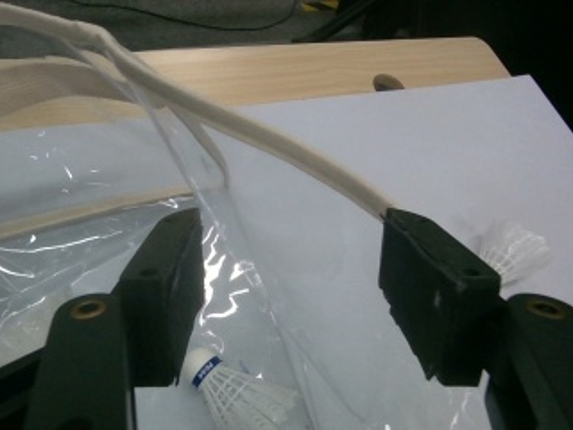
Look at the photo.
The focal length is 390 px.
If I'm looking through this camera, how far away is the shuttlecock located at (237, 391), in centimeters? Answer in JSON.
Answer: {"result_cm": 24.7}
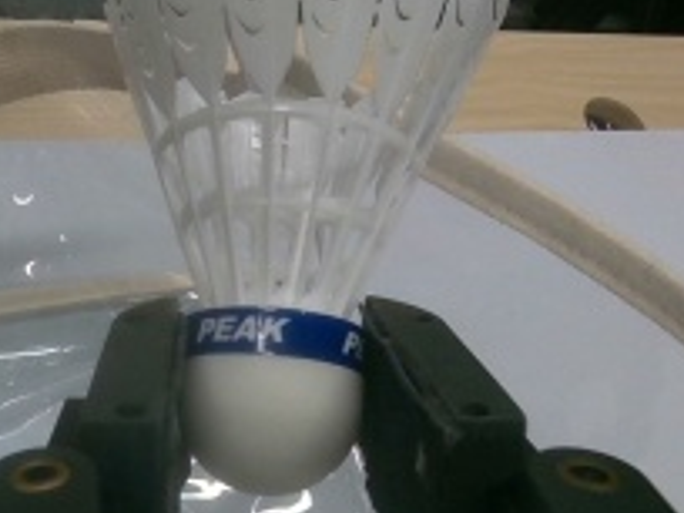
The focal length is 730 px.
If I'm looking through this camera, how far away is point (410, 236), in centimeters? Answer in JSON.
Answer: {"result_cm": 40.0}
